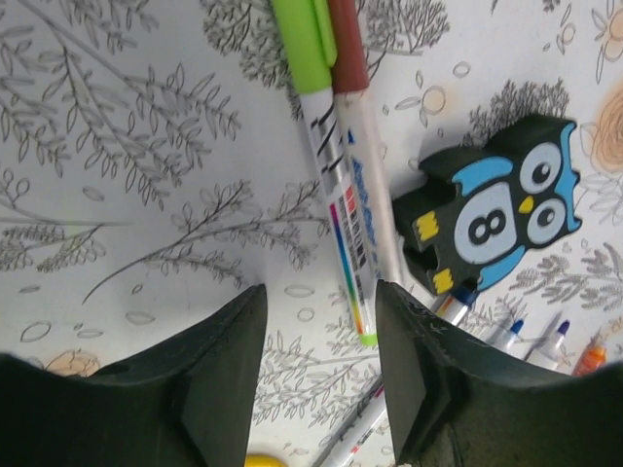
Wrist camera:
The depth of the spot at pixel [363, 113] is 0.126 meters.
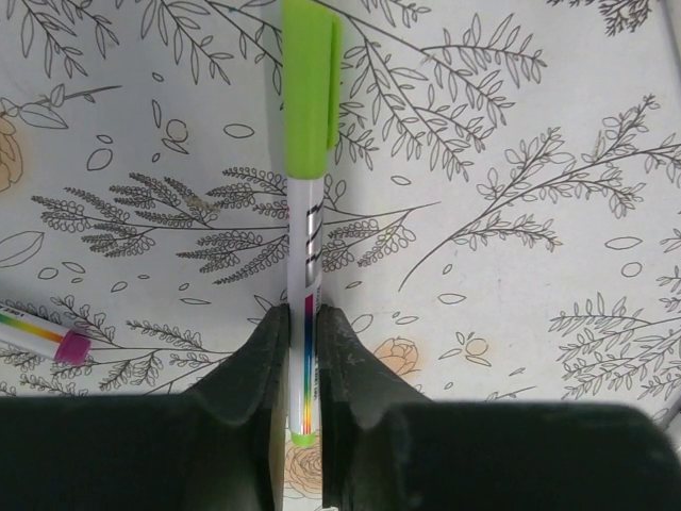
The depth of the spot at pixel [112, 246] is 0.133 meters.
